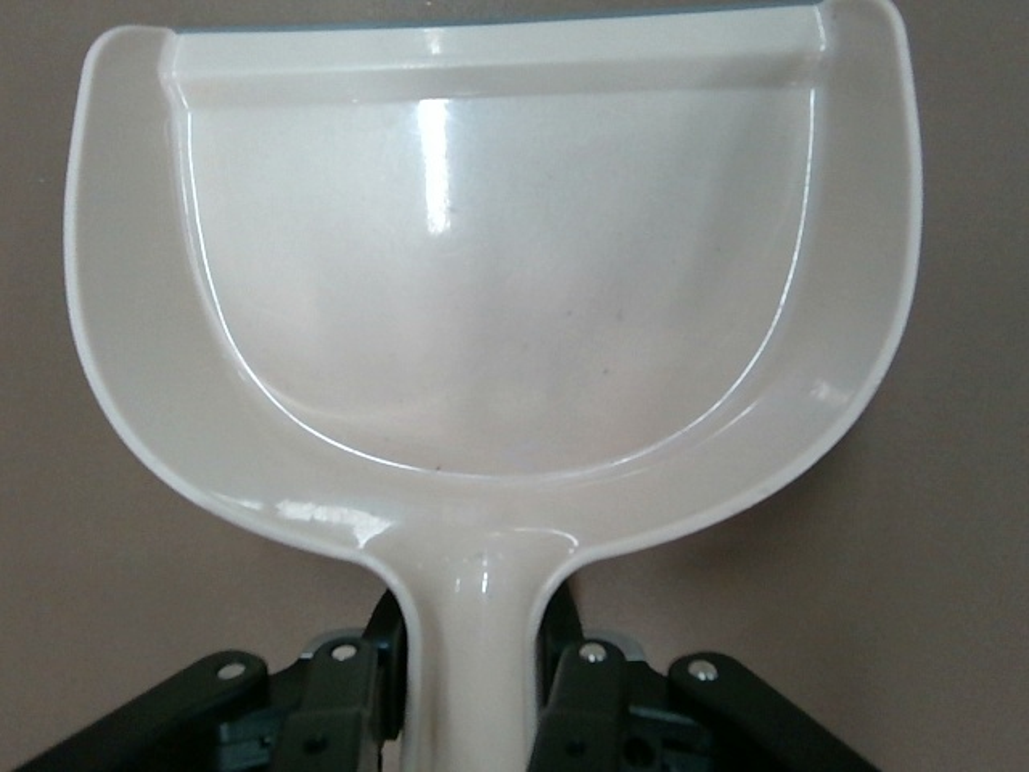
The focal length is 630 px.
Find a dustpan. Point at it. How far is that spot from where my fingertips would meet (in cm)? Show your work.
Where the fingertips would meet: pixel (480, 628), depth ~ 16.4 cm
Dustpan: pixel (473, 312), depth ~ 20.0 cm
Ahead = object depth - fingertip depth = 20.0 - 16.4 = 3.6 cm
Right of the fingertips ~ -0.4 cm
Down from the fingertips ~ -8.8 cm
Total distance = sqrt(ahead**2 + right**2 + down**2) = sqrt(3.6**2 + (-0.4)**2 + (-8.8)**2) = 9.5 cm
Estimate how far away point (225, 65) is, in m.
0.201
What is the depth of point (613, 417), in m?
0.196
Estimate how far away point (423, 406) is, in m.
0.200
